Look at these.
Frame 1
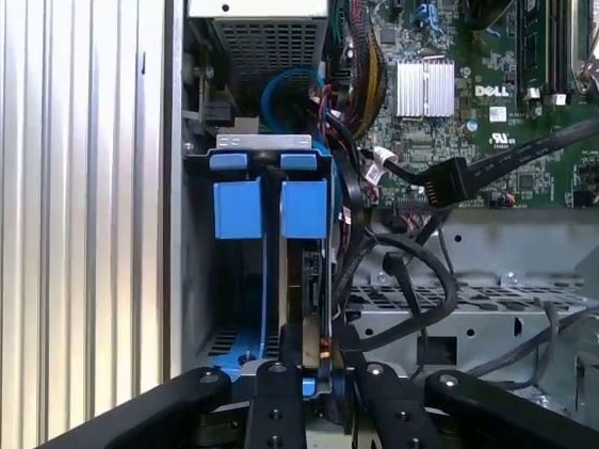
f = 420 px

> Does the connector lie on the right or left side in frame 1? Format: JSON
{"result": "right"}
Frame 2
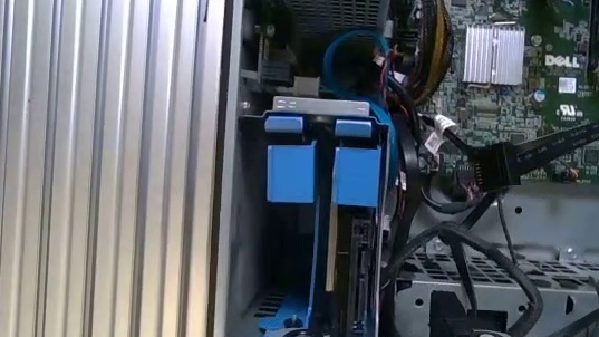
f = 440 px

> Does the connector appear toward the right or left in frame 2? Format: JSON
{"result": "right"}
